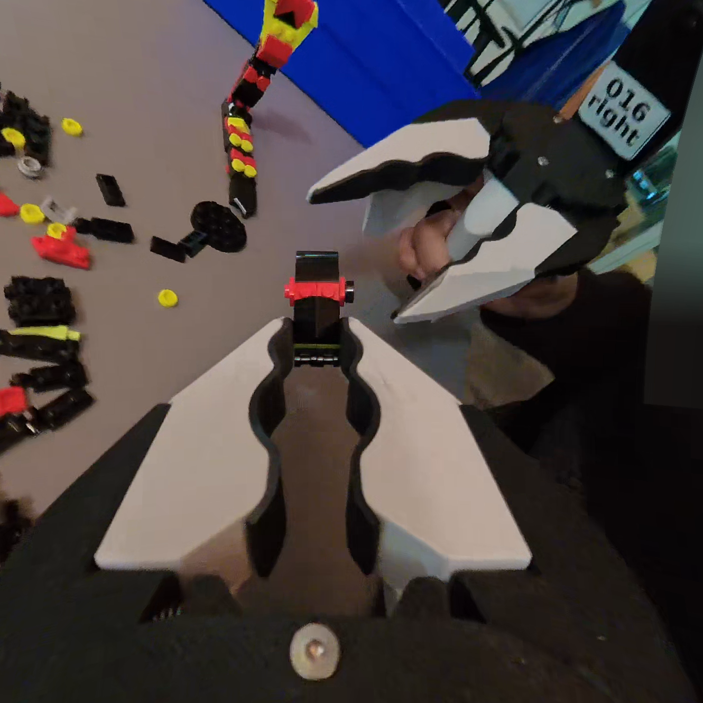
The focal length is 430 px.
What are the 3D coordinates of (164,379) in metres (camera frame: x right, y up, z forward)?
(-0.076, -0.012, 0.168)

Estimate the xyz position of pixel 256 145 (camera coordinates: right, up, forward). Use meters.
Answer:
(-0.068, 0.145, 0.299)

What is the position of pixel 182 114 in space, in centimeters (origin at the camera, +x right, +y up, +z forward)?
(-10.5, 14.5, 25.8)

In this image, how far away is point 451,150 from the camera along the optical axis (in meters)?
0.200

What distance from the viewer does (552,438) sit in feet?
0.975

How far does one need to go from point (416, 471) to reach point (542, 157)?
196 millimetres

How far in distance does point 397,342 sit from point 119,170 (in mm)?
193

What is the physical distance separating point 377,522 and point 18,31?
0.926 feet

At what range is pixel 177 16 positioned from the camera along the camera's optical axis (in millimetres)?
310

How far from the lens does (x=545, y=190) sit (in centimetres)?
21.2

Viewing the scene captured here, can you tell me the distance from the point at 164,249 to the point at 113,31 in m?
0.164

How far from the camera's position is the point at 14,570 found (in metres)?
0.058

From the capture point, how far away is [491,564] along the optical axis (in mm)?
64

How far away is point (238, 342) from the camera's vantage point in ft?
0.667

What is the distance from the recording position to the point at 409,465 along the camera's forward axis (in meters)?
0.080

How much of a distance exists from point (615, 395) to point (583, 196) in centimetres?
14.0

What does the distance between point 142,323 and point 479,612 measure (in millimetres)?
162

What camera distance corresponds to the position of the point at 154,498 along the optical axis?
70 mm

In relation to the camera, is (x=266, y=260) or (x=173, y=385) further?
(x=266, y=260)
